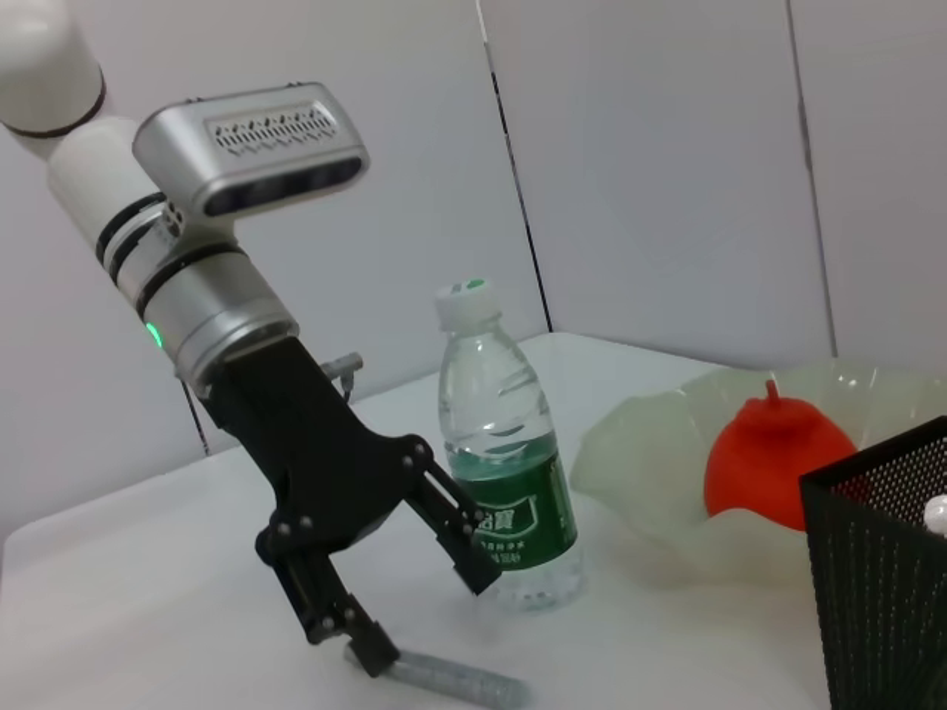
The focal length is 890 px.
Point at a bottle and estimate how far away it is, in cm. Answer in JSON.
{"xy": [497, 429], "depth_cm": 45.6}
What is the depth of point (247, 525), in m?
0.69
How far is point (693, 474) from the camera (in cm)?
56.1
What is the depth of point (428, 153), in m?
0.94
